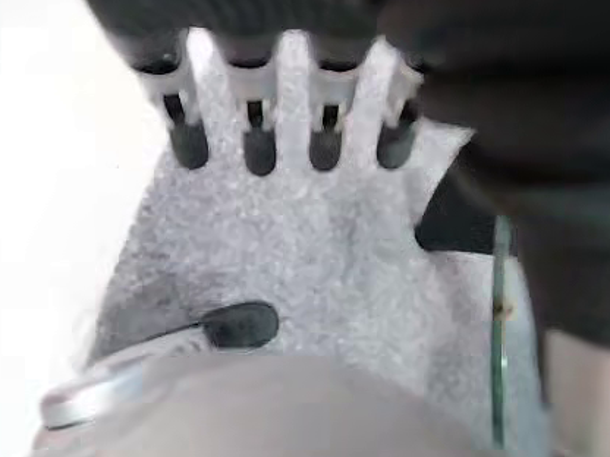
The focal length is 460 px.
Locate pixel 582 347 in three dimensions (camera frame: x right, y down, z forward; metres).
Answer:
(0.061, 0.026, 0.100)

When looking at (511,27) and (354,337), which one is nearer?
(511,27)

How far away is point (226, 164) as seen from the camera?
66.1 centimetres

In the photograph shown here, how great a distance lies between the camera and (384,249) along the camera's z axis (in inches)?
26.02

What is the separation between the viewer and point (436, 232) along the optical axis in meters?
0.620

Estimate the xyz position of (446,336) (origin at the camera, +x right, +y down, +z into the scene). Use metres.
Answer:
(0.206, 0.157, 0.659)

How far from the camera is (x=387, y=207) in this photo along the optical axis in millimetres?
665

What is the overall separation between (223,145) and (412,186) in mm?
278

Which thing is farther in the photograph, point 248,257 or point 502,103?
point 248,257

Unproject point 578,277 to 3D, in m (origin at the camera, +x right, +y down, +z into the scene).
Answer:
(0.037, 0.007, 0.062)

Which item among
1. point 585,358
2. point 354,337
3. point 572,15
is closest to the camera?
point 572,15

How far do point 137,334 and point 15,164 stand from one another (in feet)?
1.002

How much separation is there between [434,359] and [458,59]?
661mm

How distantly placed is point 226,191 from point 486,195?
0.612 meters

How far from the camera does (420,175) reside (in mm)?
669

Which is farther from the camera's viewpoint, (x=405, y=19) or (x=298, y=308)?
(x=298, y=308)

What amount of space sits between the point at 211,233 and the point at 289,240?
112 millimetres

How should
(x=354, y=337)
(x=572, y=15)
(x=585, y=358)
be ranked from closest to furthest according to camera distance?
1. (x=572, y=15)
2. (x=585, y=358)
3. (x=354, y=337)

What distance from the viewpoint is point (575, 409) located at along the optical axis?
12.7 cm

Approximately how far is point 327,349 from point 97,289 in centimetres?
34.3

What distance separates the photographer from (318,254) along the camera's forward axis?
653 millimetres

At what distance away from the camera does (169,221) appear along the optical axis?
0.654 meters

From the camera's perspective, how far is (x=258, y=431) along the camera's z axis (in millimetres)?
135
